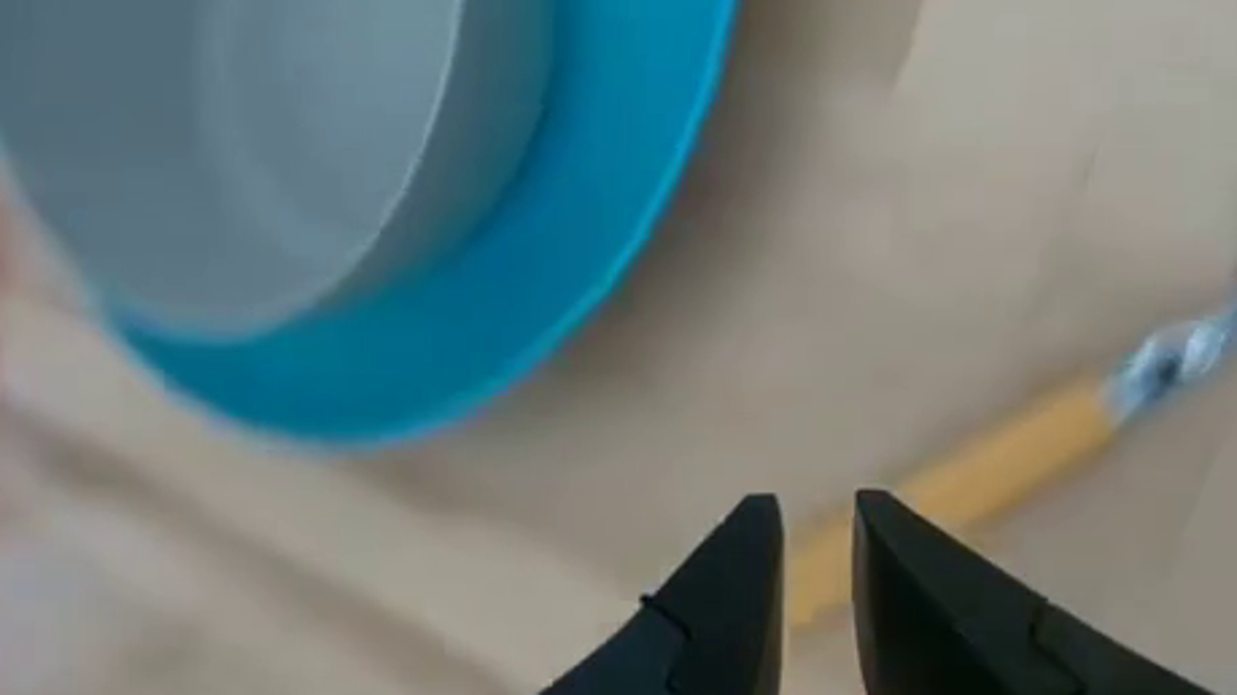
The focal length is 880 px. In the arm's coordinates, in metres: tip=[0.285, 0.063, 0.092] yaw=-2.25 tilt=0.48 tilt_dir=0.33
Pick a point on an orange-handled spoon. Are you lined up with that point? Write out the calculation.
Orange-handled spoon: pixel (1009, 461)
Where the gripper would land: (953, 414)
Error right in the image ≈ 0.014 m
Error up in the image ≈ -0.009 m
Image right, in the arm's axes = (cos(yaw), sin(yaw)) = (cos(-2.25), sin(-2.25)) = (-0.628, -0.778)
Image up, in the arm's axes = (-sin(yaw), cos(yaw)) = (0.778, -0.628)
Move = error right * image right + error up * image up = 0.014 * (-0.628, -0.778) + (-0.009) * (0.778, -0.628) = (-0.016, -0.005) m
New position = tip + move = (0.285, 0.063) + (-0.016, -0.005) = (0.269, 0.058) m
Length of the move = sqrt((-0.016)^2 + (-0.005)^2) = 0.017 m
Lined up (within 0.02 m)? 0.017 < 0.02, so yes
